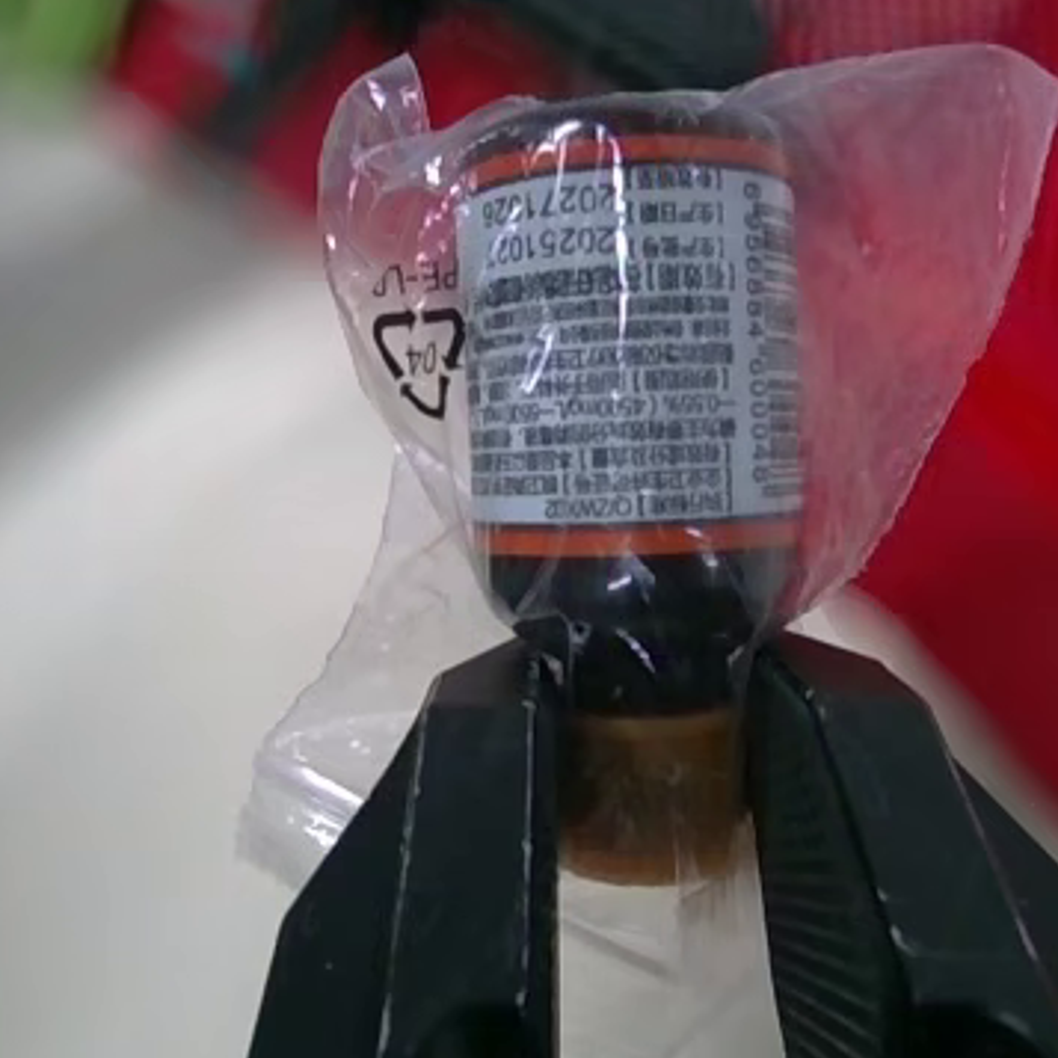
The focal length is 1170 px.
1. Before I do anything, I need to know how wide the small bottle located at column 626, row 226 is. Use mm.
27
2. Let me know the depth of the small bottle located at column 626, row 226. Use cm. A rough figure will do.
9
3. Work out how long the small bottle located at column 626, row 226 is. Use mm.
62
